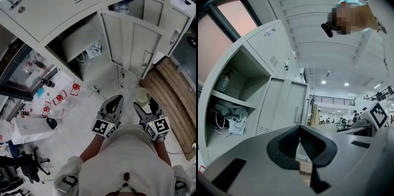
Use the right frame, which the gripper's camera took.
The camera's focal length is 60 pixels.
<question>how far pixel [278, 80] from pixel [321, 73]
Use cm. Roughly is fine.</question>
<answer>521 centimetres</answer>
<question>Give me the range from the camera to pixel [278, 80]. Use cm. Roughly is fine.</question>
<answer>36 centimetres</answer>
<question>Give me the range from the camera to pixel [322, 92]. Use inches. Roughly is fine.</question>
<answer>252 inches</answer>
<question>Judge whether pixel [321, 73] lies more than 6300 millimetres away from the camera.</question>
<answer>no</answer>
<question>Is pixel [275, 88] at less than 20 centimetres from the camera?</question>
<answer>no</answer>
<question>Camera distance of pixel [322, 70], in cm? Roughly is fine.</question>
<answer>421 centimetres</answer>
